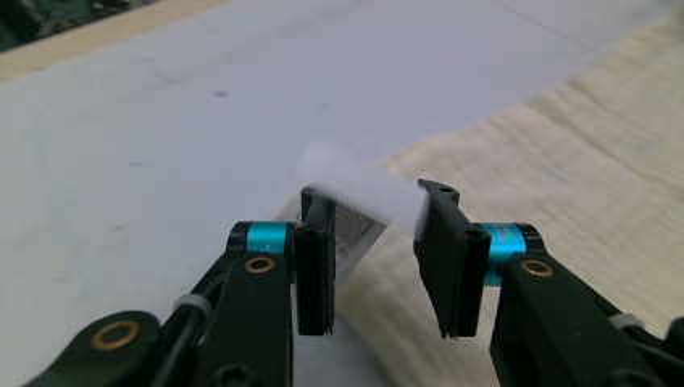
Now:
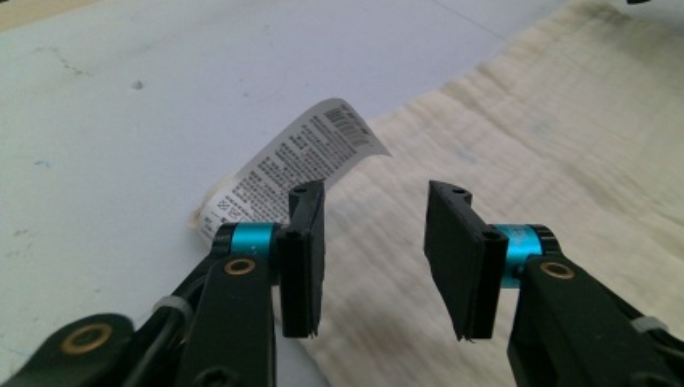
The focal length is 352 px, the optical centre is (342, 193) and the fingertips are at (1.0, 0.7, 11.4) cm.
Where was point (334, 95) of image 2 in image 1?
[411, 109]
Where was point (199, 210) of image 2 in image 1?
[279, 218]
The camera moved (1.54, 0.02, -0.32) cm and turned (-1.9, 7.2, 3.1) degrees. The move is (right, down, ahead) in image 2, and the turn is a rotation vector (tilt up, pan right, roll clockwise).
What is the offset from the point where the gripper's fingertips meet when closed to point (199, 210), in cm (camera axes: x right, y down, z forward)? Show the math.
Match in image 1: (279, 218)
Lens distortion: small
Without the rotation = (279, 218) rotated by (1.9, -7.2, -3.1) degrees = (233, 212)
Shift in x = 233 − 199 = 34 px
Pixels from centre = 233 − 342 = -109 px
Depth = (focal length × move right − pixels from centre × move ahead) ÷ shift = (352 × 1.54 − (-109) × (-0.32)) ÷ 34 = (542.08 − 34.88) ÷ 34 = 507.2 ÷ 34 = 14.9 cm
Right of the camera = (x − centre x) × depth ÷ focal length = (199 − 342) × 14.9 ÷ 352 = -6.1 cm
Down from the camera = (y − centre y) × depth ÷ focal length = (210 − 193) × 14.9 ÷ 352 = 0.7 cm
From the fingertips = (right, down, depth) − fingertips = (-6.1, 0.7, 14.9) − (1.0, 0.7, 11.4) = (-7.1, 0.0, 3.5) cm
Between the fingers? no
